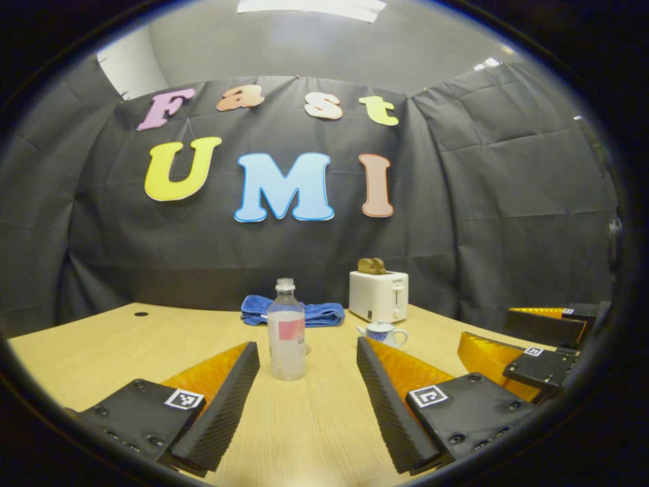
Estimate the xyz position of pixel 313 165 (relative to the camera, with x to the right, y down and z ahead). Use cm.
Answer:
(-4.1, -37.0, 84.3)

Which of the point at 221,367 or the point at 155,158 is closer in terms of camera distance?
the point at 221,367

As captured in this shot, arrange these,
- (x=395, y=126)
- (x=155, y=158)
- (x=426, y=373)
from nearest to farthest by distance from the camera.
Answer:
(x=426, y=373)
(x=155, y=158)
(x=395, y=126)

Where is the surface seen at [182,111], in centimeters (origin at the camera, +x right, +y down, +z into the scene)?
(-79.3, -88.8, 81.7)

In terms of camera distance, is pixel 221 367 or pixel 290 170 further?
pixel 290 170

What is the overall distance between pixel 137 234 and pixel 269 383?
88.3 centimetres

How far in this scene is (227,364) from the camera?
100 millimetres

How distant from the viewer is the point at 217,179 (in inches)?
30.49

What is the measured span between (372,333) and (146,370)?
47.2 centimetres

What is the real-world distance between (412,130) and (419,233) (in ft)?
2.265

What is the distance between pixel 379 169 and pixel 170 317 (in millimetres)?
1074

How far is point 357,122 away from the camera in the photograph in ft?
3.085

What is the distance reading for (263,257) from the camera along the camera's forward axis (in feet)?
2.473

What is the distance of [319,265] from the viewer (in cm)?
77.7

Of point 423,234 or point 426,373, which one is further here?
point 423,234

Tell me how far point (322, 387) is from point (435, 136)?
132.7 centimetres

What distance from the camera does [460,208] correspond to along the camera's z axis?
0.809m

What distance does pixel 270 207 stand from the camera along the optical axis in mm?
788

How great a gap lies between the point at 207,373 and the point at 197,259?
0.757 meters

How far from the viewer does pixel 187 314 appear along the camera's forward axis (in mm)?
634

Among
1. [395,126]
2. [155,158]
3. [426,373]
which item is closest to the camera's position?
[426,373]

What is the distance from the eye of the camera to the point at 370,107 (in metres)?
0.987

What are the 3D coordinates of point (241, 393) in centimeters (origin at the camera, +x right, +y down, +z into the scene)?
(-4.4, 9.7, 8.7)
